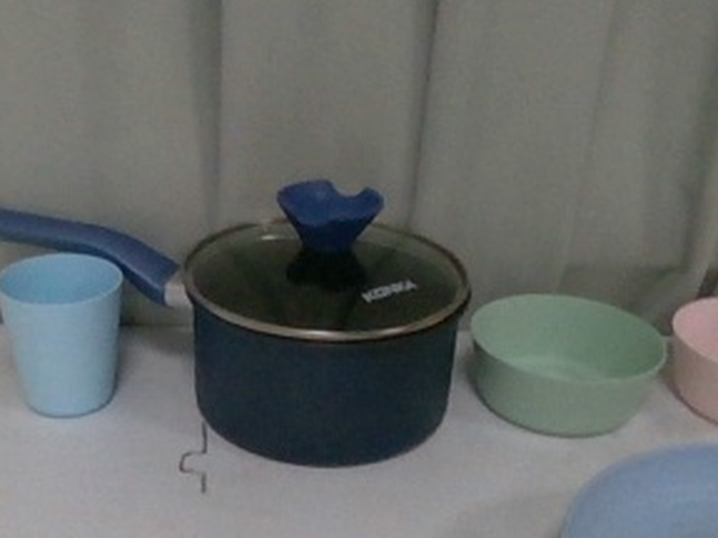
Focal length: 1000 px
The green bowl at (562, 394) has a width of 11.0 cm.
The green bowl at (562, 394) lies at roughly 58.5 cm from the camera.
